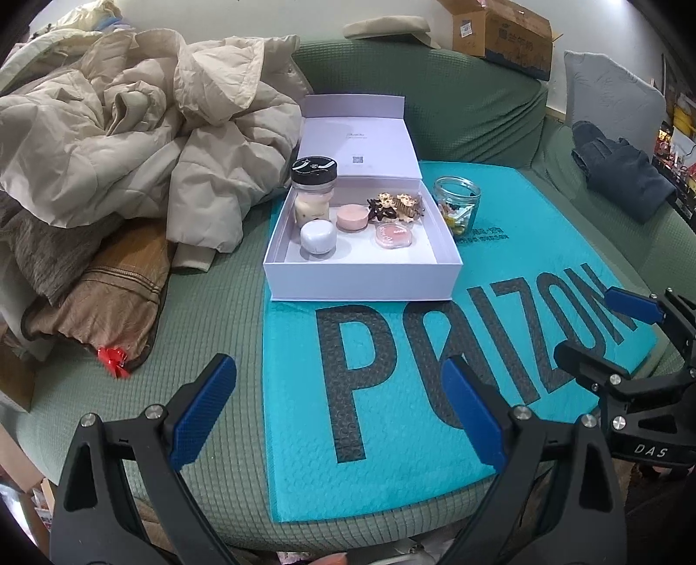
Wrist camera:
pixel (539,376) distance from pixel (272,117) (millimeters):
565
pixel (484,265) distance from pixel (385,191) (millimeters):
209
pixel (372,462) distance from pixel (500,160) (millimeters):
858
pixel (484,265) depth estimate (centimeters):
35.5
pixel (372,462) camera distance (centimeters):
19.1
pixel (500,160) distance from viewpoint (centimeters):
67.0
